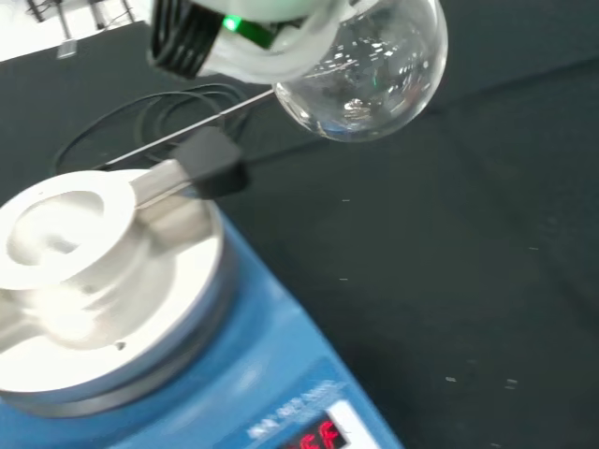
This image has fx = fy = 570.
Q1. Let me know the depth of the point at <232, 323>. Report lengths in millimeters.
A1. The z-distance from the camera to the point at <232, 323> is 291 millimeters.

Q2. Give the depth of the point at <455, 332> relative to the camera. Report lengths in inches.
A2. In this image, the depth of the point at <455, 332> is roughly 13.2 inches.

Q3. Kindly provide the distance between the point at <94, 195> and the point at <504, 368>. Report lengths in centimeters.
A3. The direct distance between the point at <94, 195> and the point at <504, 368> works out to 23.4 centimeters.

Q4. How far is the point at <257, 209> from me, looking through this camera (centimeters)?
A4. The point at <257, 209> has a depth from the camera of 43.9 centimeters.

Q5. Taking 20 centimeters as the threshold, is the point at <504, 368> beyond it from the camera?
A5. Yes

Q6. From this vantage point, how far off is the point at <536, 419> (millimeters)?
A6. Measured from the camera, the point at <536, 419> is 292 millimeters away.

